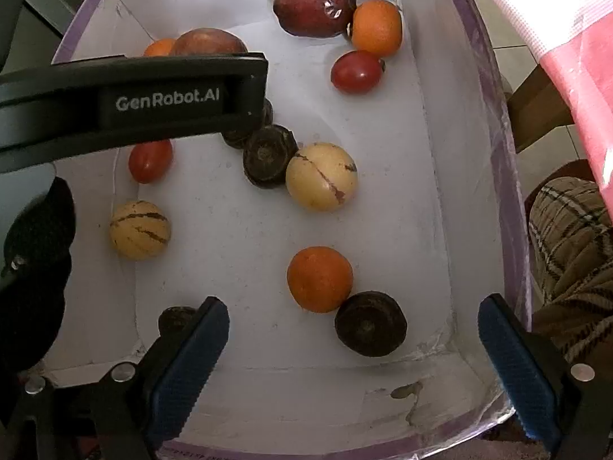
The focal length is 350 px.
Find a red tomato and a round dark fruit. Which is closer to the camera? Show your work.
Red tomato: pixel (149, 161), depth ≈ 22.6 cm
Round dark fruit: pixel (369, 322), depth ≈ 18.7 cm
Depths: 18.7 < 22.6
Closer to the camera: round dark fruit
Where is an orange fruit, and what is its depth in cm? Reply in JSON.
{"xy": [376, 20], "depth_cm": 21.0}
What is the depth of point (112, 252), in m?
0.21
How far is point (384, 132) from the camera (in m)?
0.23
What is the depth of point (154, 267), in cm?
22.7
